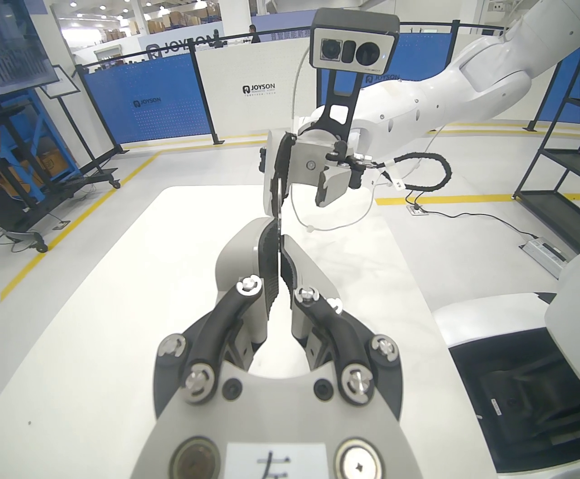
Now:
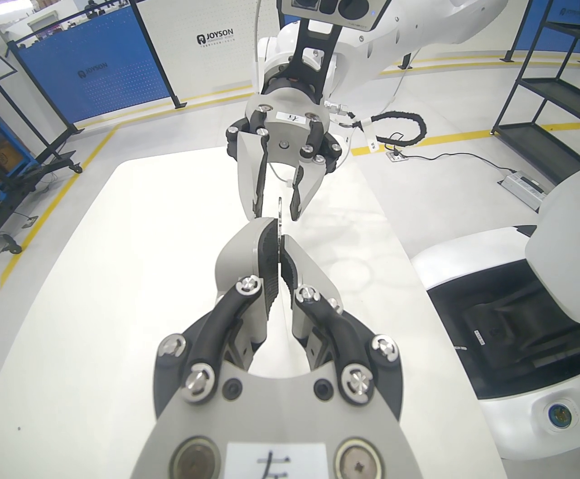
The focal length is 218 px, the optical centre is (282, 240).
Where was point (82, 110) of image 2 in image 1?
[130, 134]
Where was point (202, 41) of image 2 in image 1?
[247, 91]
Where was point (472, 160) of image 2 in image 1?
[493, 222]
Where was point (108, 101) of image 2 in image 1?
[156, 130]
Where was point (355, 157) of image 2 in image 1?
[378, 206]
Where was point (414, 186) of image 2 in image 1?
[434, 241]
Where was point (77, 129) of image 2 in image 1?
[122, 149]
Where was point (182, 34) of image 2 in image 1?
[230, 83]
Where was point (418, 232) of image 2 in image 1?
[436, 288]
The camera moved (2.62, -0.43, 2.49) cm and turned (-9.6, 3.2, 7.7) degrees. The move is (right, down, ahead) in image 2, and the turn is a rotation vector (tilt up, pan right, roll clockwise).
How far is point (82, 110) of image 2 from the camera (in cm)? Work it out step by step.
In image 1: (130, 134)
Lens distortion: too large to triangulate
Depth: about 263.2 cm
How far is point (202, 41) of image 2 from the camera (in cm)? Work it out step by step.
In image 1: (247, 91)
Lens distortion: too large to triangulate
Depth: about 227.8 cm
